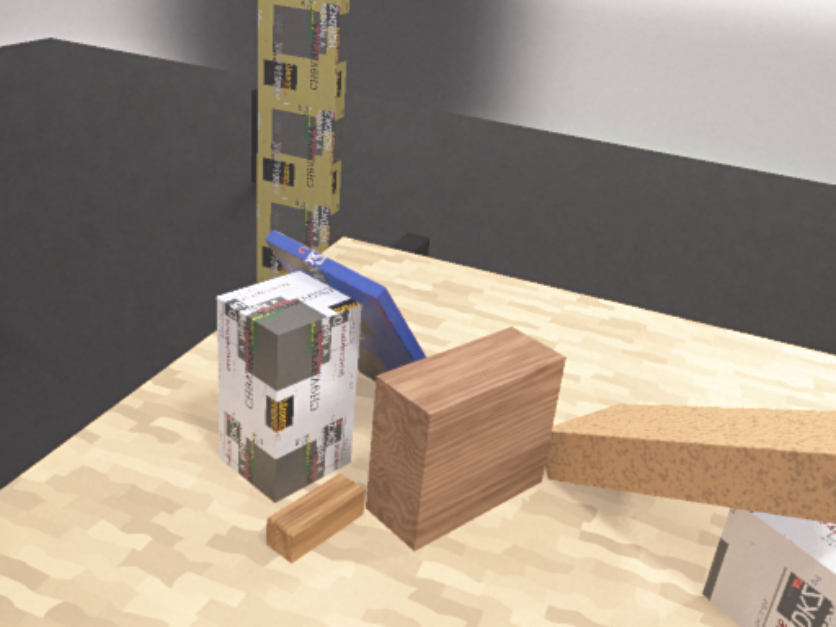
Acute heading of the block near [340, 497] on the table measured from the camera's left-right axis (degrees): 50
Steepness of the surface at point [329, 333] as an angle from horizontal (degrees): 90
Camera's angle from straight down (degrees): 63
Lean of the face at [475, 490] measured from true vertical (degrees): 0
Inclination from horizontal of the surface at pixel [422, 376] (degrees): 0
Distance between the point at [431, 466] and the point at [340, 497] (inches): 2.5
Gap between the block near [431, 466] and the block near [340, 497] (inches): 0.2
